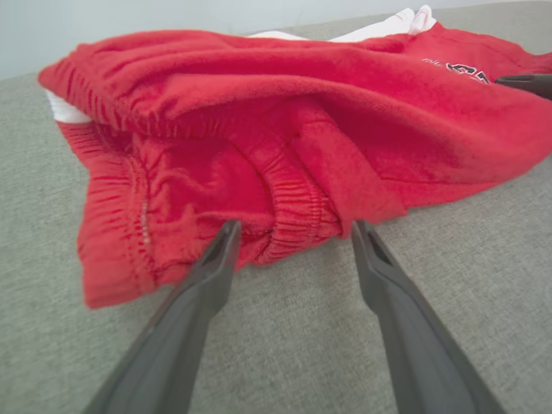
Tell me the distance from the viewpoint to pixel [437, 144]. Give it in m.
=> about 0.116 metres
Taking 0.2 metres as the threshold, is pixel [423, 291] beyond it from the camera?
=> no
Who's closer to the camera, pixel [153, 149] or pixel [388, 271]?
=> pixel [388, 271]
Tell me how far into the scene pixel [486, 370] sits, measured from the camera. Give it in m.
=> about 0.100 metres
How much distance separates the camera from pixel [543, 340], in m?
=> about 0.105 metres
